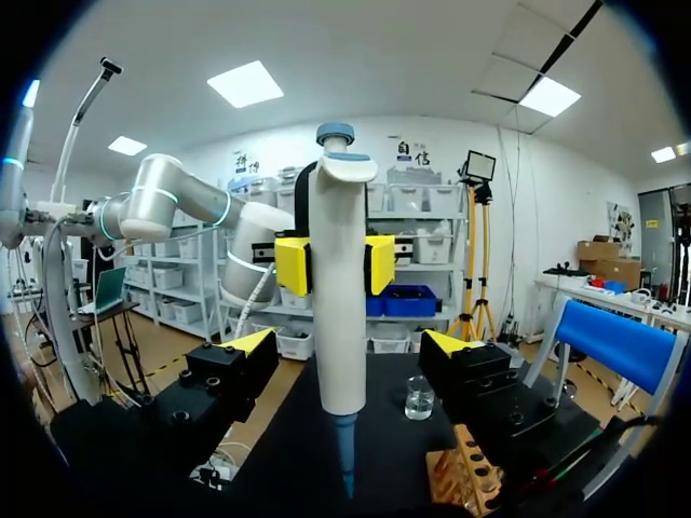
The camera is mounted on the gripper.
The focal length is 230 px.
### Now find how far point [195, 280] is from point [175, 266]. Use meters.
About 0.47 m

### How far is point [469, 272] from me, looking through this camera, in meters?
About 1.61 m

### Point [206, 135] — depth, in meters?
About 2.42 m

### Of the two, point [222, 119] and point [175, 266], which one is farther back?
Point [175, 266]

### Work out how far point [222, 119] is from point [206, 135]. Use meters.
About 0.54 m

